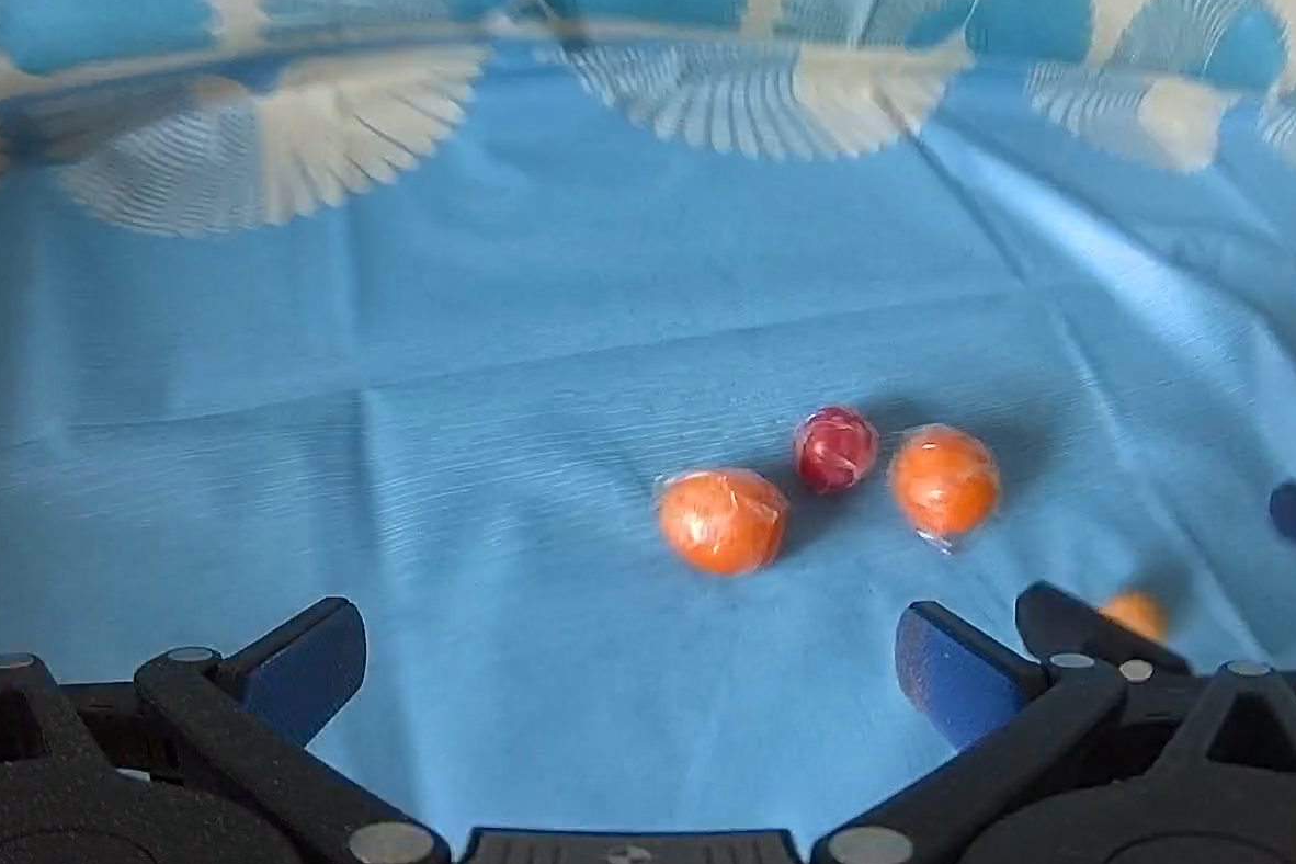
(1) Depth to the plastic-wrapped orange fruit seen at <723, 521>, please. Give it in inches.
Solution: 10.0 inches, roughly.
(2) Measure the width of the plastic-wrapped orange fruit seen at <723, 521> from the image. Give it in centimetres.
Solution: 4.0 centimetres wide.
